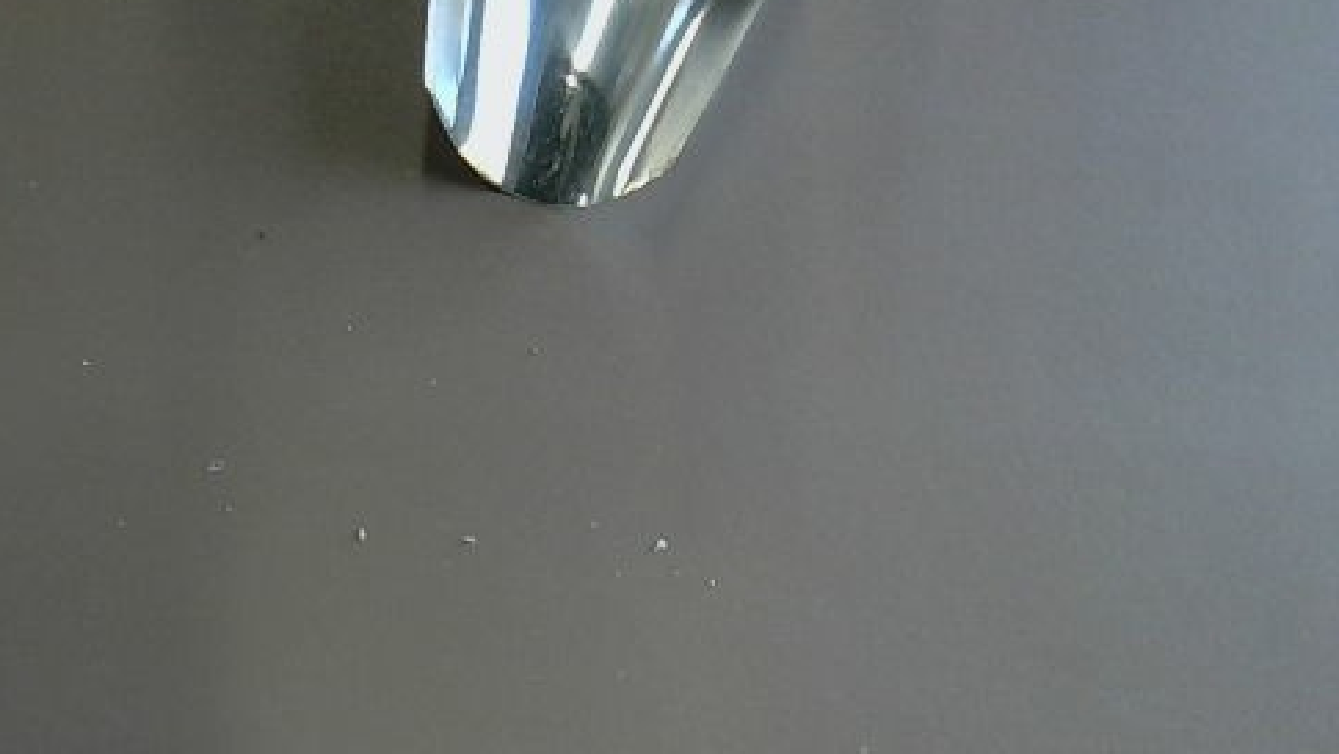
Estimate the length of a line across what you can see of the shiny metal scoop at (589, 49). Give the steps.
Actual size ≈ 8.0 cm
Endpoints: (426, 49), (735, 49)
Size in pixels = 735 − 426 = 309 px
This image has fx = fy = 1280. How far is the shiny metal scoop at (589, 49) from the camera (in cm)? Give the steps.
Depth = focal length × actual size / size in pixels = 1280 × 8.0 / 309 = 33.1 cm
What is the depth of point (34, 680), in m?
0.337
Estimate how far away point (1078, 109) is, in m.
0.359
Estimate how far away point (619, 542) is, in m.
0.349
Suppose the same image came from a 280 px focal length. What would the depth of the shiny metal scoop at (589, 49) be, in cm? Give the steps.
Depth = focal length × actual size / size in pixels = 280 × 8.0 / 309 = 7.2 cm
